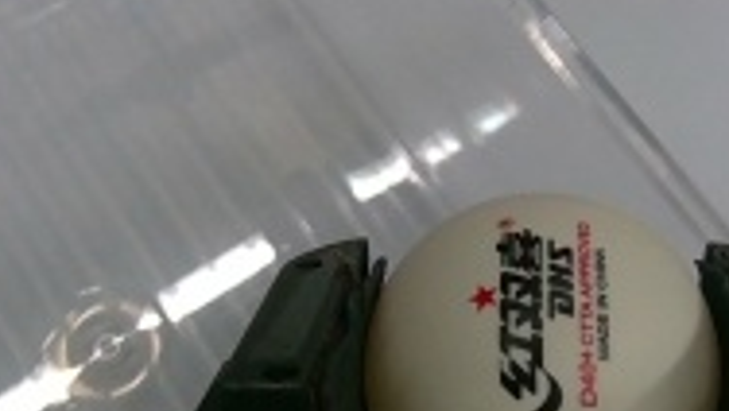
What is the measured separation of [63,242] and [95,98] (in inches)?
1.36

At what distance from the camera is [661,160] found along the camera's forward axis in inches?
7.63

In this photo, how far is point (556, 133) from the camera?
0.645 feet

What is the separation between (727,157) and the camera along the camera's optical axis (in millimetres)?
194

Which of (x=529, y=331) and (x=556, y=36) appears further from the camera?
(x=556, y=36)

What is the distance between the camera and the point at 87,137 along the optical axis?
0.197 metres

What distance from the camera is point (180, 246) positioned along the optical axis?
0.614 ft

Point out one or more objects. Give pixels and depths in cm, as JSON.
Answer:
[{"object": "white ping-pong ball", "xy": [540, 374], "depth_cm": 7.0}]

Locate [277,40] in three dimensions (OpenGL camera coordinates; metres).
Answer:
(-0.020, 0.038, -0.206)

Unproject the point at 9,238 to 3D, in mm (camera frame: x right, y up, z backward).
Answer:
(-75, -8, -188)

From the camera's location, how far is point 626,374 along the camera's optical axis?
2.79 inches

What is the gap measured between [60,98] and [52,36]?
16 mm

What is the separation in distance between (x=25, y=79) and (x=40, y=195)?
29 millimetres

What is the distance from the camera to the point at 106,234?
188 millimetres

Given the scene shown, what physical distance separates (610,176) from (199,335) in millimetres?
99

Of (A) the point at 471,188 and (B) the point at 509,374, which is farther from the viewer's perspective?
(A) the point at 471,188

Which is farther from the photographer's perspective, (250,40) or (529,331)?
(250,40)

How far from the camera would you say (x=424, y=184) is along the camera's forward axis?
192 millimetres
